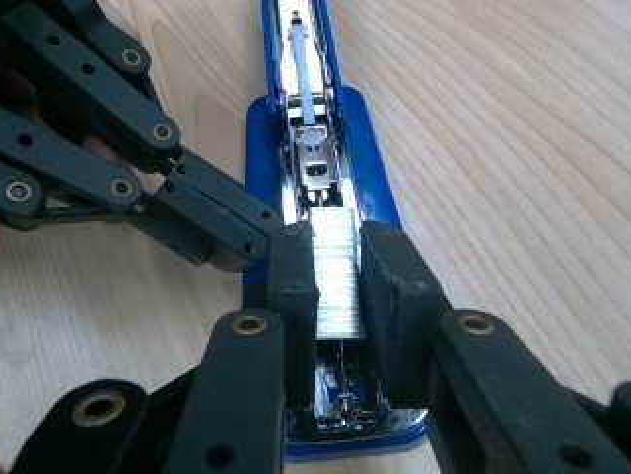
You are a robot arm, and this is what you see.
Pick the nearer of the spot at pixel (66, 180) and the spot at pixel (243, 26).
the spot at pixel (66, 180)
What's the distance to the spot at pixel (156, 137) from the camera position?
0.114 m
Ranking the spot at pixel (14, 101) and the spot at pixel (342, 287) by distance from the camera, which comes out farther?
the spot at pixel (14, 101)
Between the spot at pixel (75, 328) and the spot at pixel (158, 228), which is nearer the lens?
the spot at pixel (158, 228)
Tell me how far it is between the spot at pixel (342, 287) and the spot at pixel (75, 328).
0.106 m
